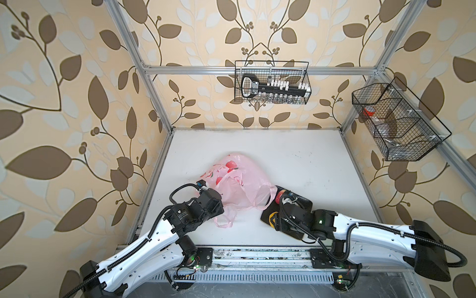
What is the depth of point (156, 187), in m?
0.974
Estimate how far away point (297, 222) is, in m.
0.594
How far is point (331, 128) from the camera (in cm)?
126.3
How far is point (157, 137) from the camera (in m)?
1.103
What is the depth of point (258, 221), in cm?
85.3
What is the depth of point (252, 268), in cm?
73.3
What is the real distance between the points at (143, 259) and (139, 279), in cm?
10.5
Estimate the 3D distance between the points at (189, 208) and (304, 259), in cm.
53.4
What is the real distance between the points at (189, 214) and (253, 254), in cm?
39.8
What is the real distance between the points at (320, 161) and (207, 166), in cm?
64.5
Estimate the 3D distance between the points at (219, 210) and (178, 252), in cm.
21.5
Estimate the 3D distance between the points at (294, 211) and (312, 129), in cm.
80.6
